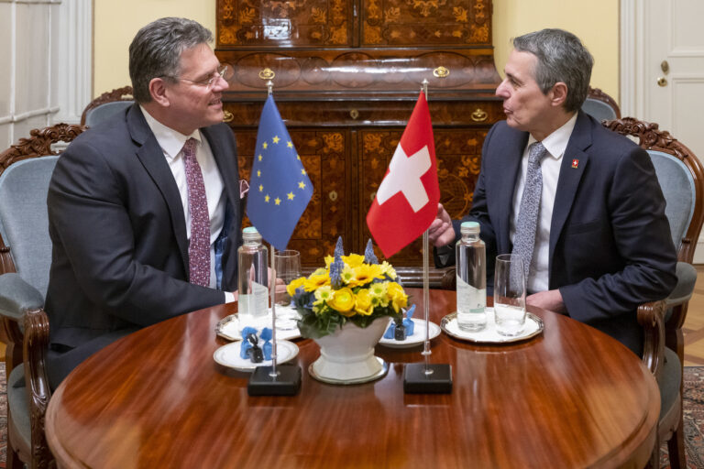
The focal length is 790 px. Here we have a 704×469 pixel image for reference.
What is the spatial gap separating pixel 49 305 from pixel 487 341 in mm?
1162

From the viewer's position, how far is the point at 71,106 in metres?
4.73

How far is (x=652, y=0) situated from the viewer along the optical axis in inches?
187

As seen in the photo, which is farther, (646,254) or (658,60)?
(658,60)

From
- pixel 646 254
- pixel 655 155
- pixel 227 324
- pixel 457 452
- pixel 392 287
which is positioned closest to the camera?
pixel 457 452

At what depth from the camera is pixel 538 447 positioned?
1.09 metres

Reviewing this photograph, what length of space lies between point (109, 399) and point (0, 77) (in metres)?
3.25

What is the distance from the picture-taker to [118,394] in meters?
1.30

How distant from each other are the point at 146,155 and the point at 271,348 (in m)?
0.83

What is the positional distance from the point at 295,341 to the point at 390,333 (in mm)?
193

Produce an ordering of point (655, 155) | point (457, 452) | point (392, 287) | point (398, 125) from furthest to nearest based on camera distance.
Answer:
point (398, 125) → point (655, 155) → point (392, 287) → point (457, 452)

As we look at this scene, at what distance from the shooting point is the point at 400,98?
4.03m

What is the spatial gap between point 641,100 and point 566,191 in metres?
3.05

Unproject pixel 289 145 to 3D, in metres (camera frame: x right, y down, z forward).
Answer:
(-0.11, -0.15, 1.34)

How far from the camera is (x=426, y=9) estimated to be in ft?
14.1

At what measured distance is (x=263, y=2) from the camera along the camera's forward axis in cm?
430

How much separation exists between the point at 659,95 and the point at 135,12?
322 centimetres

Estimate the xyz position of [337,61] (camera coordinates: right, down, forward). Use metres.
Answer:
(-0.08, -0.95, 4.32)

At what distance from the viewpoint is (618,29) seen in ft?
15.5

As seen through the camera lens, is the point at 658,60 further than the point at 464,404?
Yes

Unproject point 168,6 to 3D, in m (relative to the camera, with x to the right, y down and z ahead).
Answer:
(-1.09, -1.36, 4.69)

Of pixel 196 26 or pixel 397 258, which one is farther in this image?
pixel 397 258

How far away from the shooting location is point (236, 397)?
129cm
